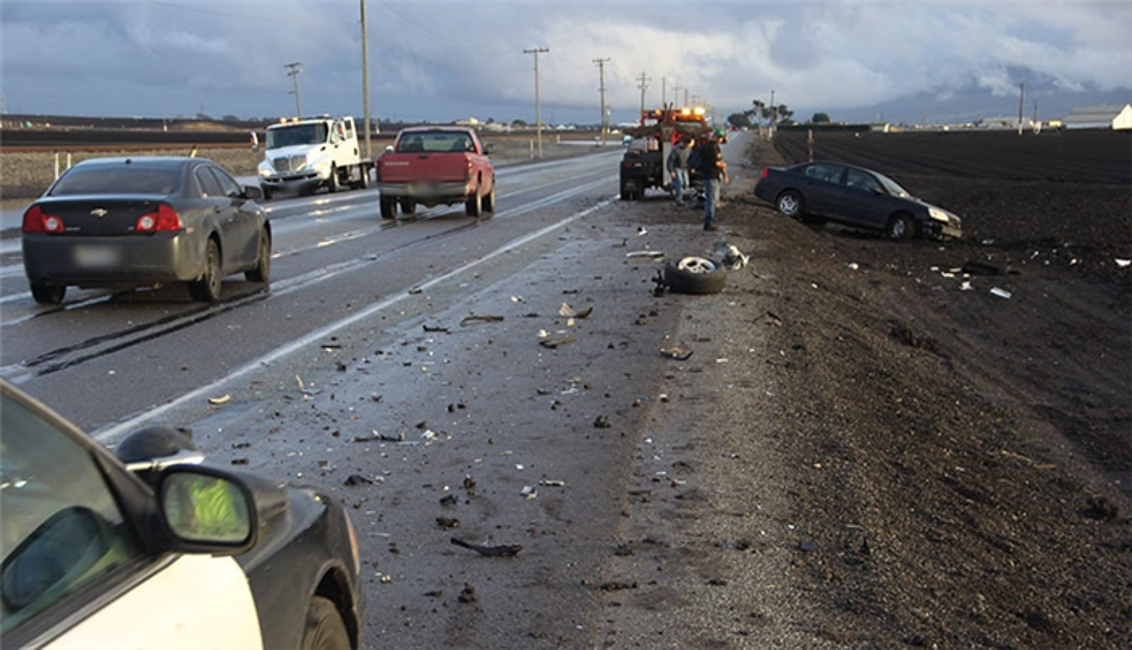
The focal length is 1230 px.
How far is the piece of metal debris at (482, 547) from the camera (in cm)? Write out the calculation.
Edges: (449, 541), (522, 549)
Real size ~ 34.0 cm
Size in pixels = sqrt((522 - 449)**2 + (549 - 541)**2) = 73 px
Depth = focal length * real size / size in pixels = 1230 * 34.0 / 73 = 572.9 cm
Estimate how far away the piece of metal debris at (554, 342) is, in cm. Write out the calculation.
Edges: (538, 343), (572, 342)
Real size ~ 30.7 cm
Size in pixels = sqrt((572 - 538)**2 + (343 - 342)**2) = 34 px
Depth = focal length * real size / size in pixels = 1230 * 30.7 / 34 = 1110.6 cm
